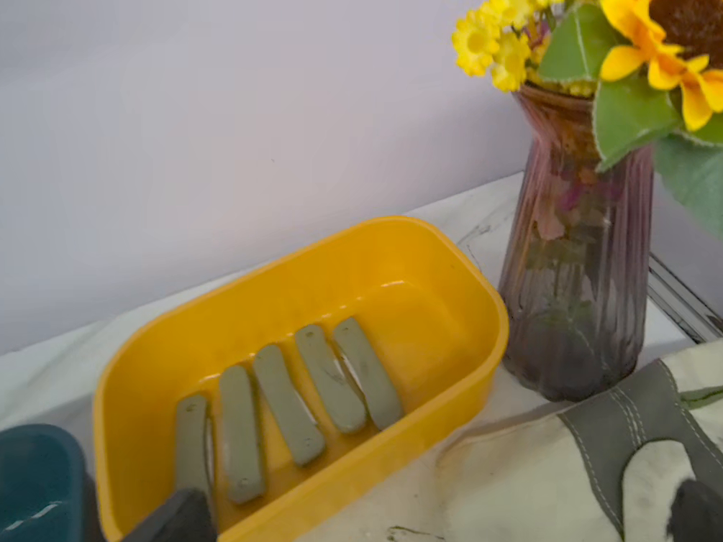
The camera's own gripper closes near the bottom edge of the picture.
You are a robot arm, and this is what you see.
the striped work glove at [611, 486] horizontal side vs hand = Right.
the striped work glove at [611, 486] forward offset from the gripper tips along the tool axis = 12.8 centimetres.
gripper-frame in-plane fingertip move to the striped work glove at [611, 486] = Right by 10.1 centimetres and down by 15.6 centimetres.
